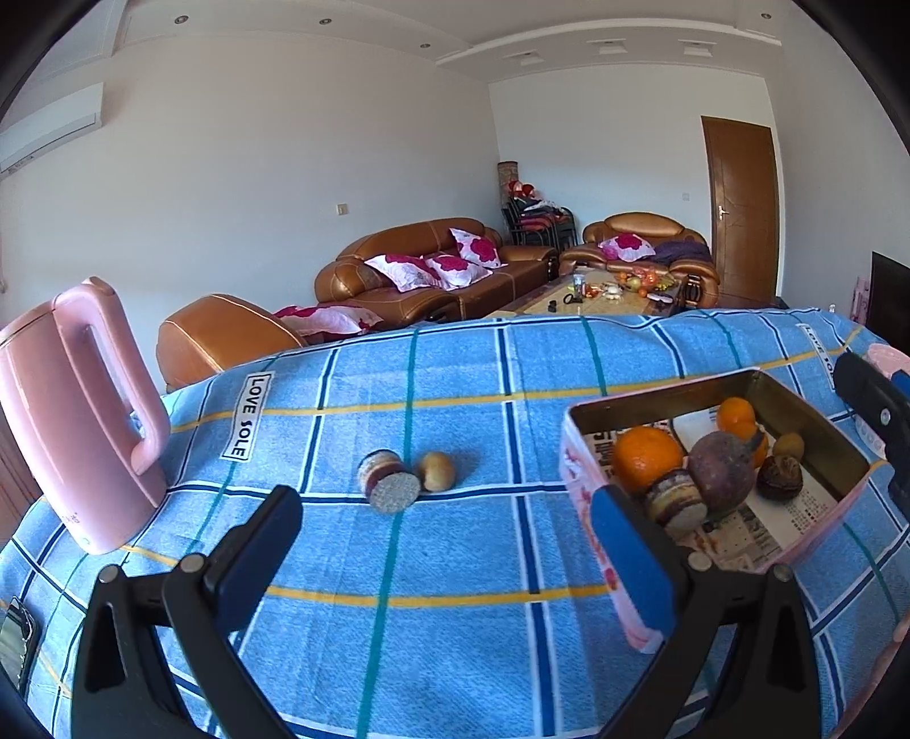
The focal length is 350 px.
How far would I have to move to get from the large dark purple fruit at (x=723, y=473) to the blue checked cloth at (x=455, y=546) in a straight line in inches?
6 inches.

Width of the small tan fruit at (x=437, y=470) please. [inches]
1 inch.

Which of the blue checked cloth or the small tan fruit at (x=437, y=470) is the shorter distance from the camera?
The blue checked cloth.

